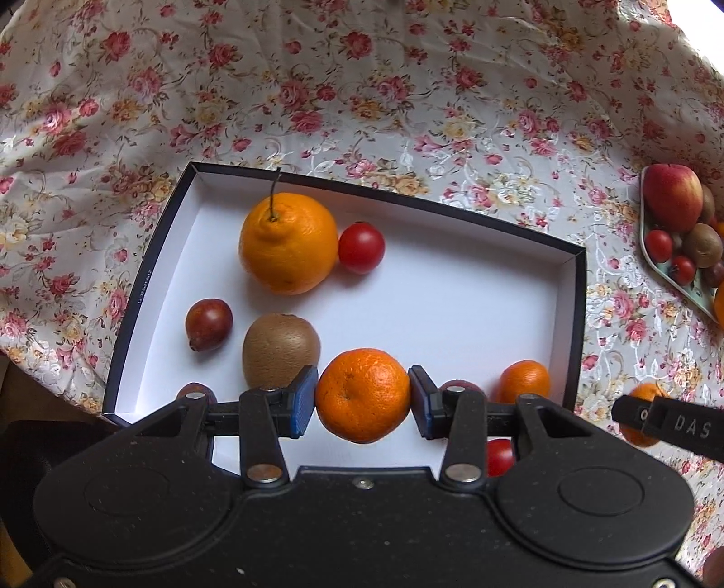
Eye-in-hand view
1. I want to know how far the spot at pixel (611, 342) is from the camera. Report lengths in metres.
0.238 metres
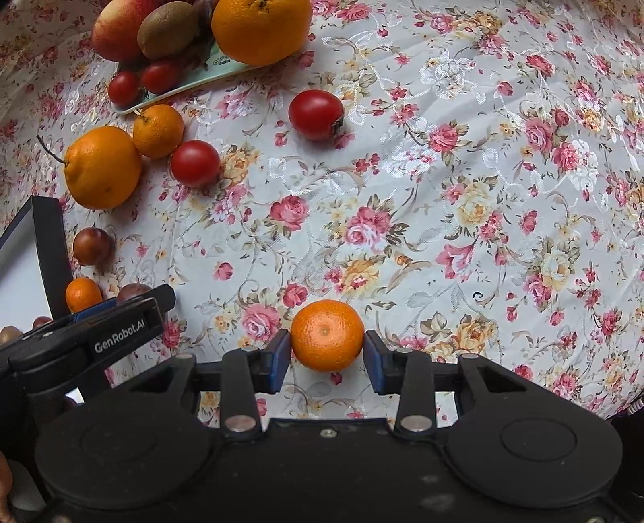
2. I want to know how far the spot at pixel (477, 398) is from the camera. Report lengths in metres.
0.063 metres
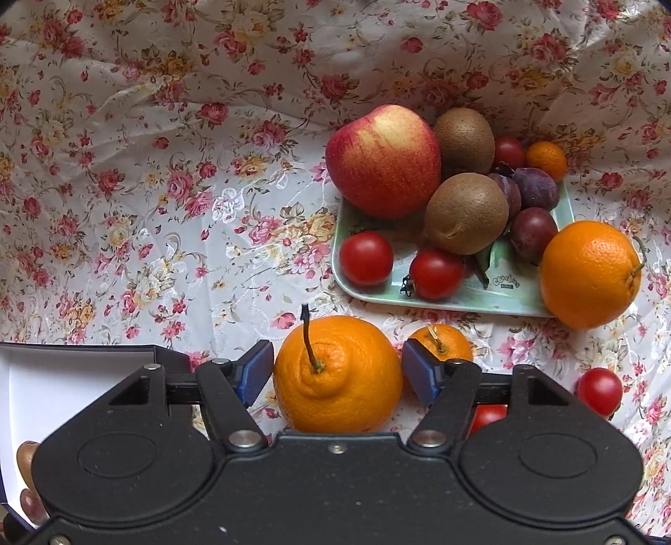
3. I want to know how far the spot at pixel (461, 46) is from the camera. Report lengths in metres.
0.166 metres
